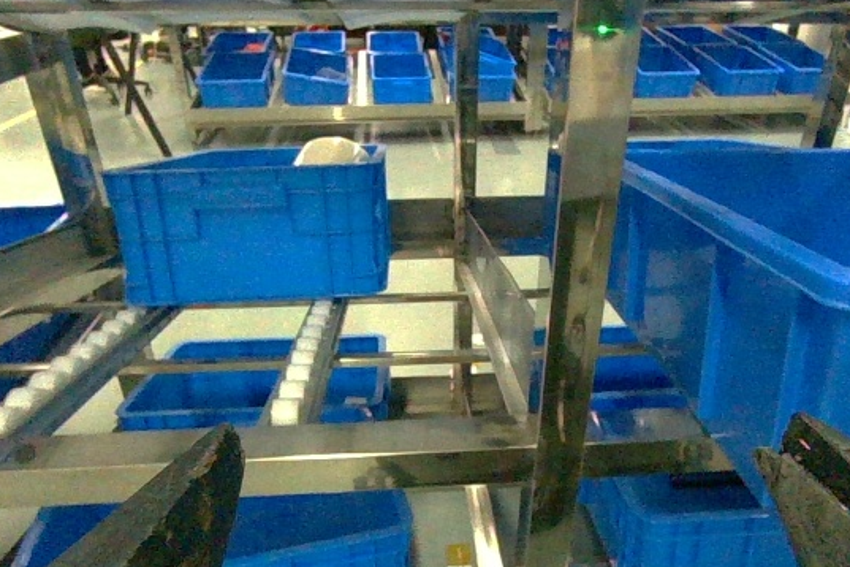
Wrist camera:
**Question:** What's the sideways correction so the jaws line up with the rack post at (576, 306)?
**Answer:** right: 7.1 cm

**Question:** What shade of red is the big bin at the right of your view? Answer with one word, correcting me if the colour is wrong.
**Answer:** Blue

**Question:** Quick one: depth of the rack post at (576, 306)?
**Answer:** 42.8 cm

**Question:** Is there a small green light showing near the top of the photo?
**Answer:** Yes, there is.

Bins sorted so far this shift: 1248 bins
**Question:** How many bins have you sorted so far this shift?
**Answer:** I have sorted 1248 bins so far this shift.

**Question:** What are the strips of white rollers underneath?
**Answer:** The strips of white rollers are under a blue bin on the metal rack.

